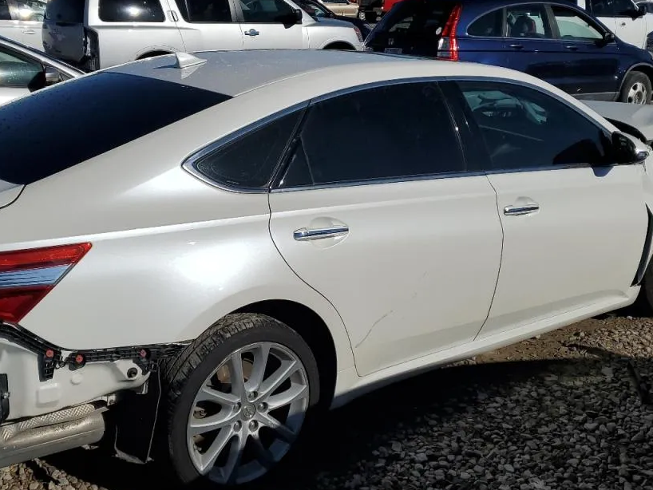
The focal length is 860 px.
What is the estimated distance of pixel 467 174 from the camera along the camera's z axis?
151 inches

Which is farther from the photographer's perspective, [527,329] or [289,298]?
[527,329]

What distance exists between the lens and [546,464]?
3.64m

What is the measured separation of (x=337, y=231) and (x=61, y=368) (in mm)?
1137

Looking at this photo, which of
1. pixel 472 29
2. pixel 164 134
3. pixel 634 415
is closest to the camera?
pixel 164 134

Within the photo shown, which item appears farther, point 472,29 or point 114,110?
point 472,29

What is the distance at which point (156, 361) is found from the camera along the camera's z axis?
289 centimetres

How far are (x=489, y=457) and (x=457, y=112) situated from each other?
59.5 inches

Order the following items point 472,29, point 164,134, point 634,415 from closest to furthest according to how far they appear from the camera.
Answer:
point 164,134 < point 634,415 < point 472,29

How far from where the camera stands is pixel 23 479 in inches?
131

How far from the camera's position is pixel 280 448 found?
11.0 feet

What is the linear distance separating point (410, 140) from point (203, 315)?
4.30 ft

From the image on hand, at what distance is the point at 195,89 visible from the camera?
3.45 meters

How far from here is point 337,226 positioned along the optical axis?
10.7ft

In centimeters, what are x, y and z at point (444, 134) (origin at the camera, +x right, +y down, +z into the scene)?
(52, -49, 383)

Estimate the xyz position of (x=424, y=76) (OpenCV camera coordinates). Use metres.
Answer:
(0.43, -0.75, 3.86)

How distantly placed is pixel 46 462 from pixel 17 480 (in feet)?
0.51

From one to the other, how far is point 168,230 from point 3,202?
0.54 meters

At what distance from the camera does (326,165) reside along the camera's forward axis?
3.40 m

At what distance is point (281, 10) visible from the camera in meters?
13.8

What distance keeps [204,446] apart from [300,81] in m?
1.49

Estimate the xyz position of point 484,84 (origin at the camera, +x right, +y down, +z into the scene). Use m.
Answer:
(0.74, -0.75, 4.09)

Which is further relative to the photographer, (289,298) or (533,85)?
(533,85)
